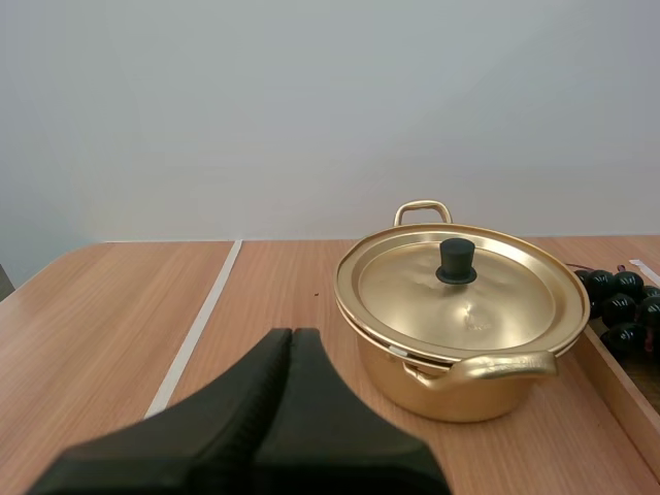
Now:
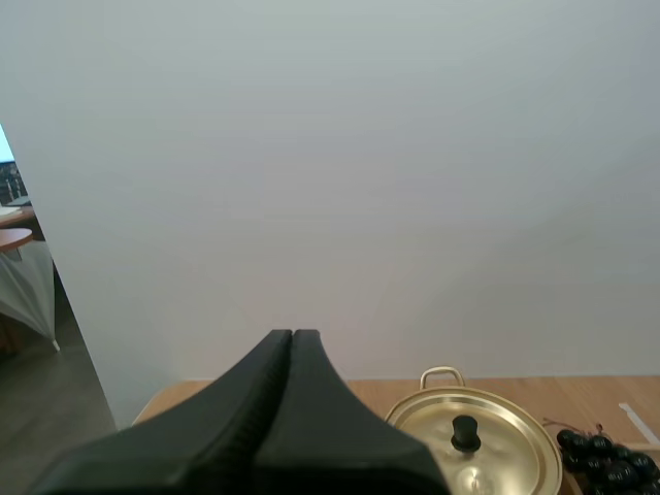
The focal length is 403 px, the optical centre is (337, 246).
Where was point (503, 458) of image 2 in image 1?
[507, 291]
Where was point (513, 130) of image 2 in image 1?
out of view
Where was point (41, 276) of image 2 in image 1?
out of view
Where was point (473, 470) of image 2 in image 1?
[467, 303]
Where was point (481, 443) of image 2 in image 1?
[477, 276]
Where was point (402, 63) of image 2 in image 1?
out of view
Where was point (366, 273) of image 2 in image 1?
[329, 89]
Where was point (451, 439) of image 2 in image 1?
[436, 272]
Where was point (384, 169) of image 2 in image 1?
out of view
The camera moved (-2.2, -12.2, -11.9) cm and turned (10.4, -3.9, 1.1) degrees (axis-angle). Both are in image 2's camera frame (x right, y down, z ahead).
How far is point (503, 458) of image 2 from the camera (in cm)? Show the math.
Match in image 1: (507, 291)
Lens distortion: small
Corrected for the turn = (507, 291) rotated by (-10.4, 3.9, -1.1) degrees = (549, 366)
Parallax in y = 366 - 458 = -92 px
Pixels from centre = 366 - 246 = 120 px
Depth = (focal length · move down - pixels from centre · move ahead) / parallax = (403 · (-12.2) - 120 · (-11.9)) / (-92) = (-4916.6 - (-1428)) / (-92) = -3488.6 / (-92) = 37.9 cm
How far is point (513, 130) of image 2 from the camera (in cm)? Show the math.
Match in image 1: out of view, so can't triangulate
Estimated depth ≈ 47.2 cm
